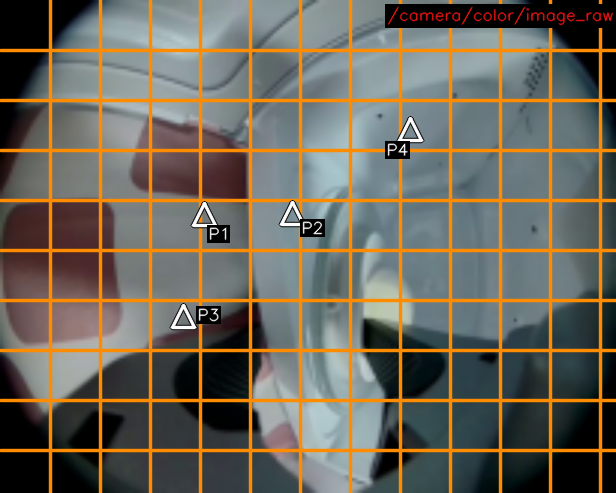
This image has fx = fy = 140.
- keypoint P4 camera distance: 3.7 inches
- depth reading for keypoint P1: 3.1 inches
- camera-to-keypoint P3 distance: 2.4 inches
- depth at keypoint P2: 2.9 inches
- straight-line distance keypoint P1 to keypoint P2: 2.2 inches
